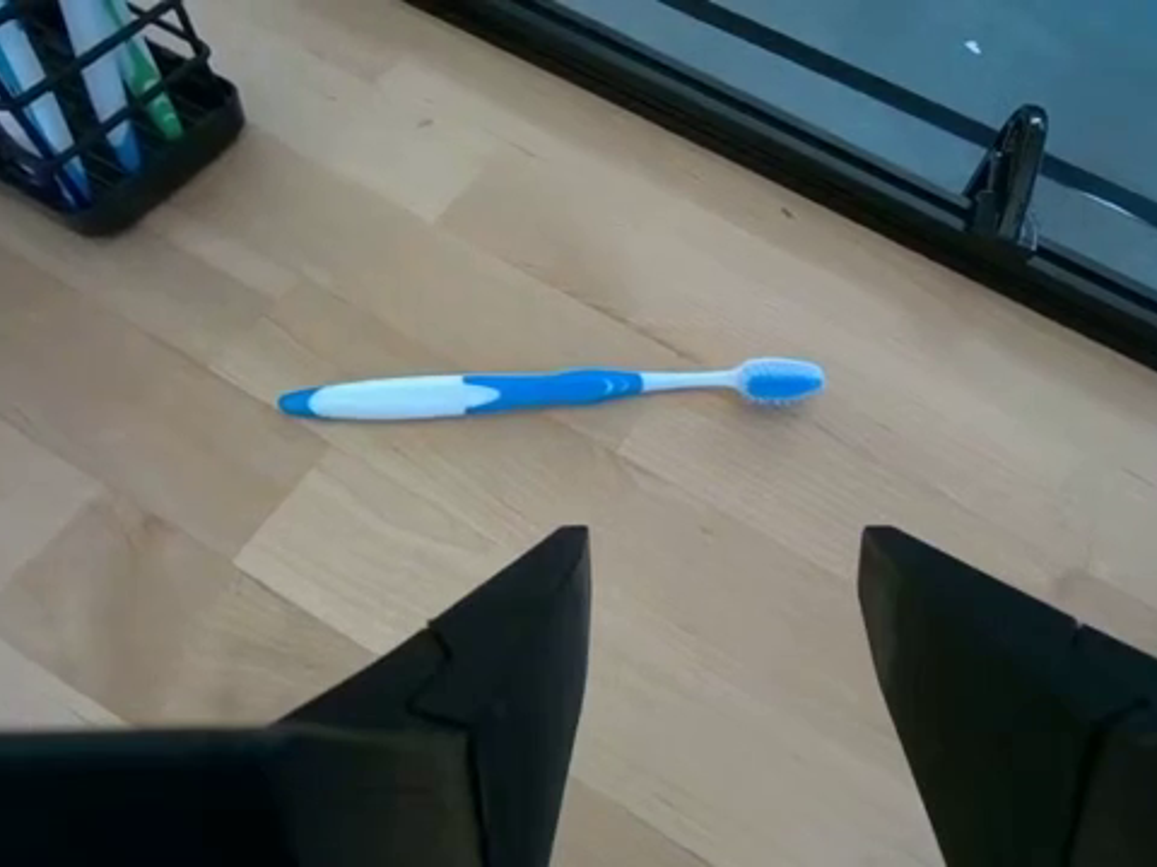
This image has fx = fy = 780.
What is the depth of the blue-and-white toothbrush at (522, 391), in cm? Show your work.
True size ≈ 18.1 cm
Edge pixels: (278, 401), (824, 379)
Size in pixels = √((824 - 278)² + (401 - 379)²) = 546 px
Distance = focal length · true size / size in pixels = 780 · 18.1 / 546 = 25.9 cm
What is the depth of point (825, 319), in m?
0.300
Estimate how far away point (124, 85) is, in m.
0.260
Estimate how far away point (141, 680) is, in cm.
21.3
